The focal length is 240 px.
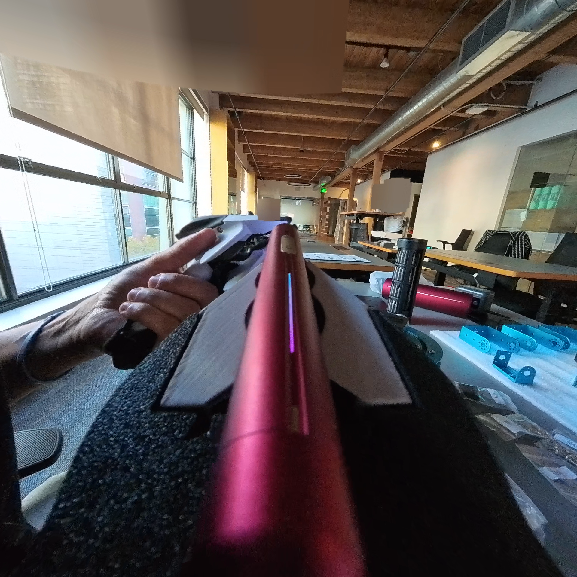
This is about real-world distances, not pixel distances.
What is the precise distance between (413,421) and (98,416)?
79 mm

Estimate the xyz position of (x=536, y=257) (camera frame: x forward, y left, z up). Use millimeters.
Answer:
(3898, -3999, 501)

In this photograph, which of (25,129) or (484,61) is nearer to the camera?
(25,129)

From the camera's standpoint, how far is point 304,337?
7.2 centimetres

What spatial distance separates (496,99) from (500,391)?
6.100 meters

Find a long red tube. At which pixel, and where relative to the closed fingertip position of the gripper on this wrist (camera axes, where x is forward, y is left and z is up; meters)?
(274,359), offset (-0.088, 0.003, -0.034)

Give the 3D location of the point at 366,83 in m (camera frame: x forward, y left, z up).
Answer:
(3.965, -1.282, 3.355)

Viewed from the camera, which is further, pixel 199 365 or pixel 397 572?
pixel 199 365

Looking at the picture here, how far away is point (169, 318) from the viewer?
188 mm

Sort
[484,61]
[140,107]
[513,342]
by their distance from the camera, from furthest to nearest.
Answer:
[484,61], [140,107], [513,342]

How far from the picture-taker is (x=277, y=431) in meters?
0.050

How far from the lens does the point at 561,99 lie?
3.601m

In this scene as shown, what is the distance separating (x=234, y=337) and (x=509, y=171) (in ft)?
20.613

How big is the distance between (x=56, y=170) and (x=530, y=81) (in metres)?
6.456

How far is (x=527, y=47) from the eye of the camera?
8.668 feet

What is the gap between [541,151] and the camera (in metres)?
3.899

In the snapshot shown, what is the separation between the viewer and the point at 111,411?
6.1 centimetres

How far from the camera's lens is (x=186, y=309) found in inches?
7.69
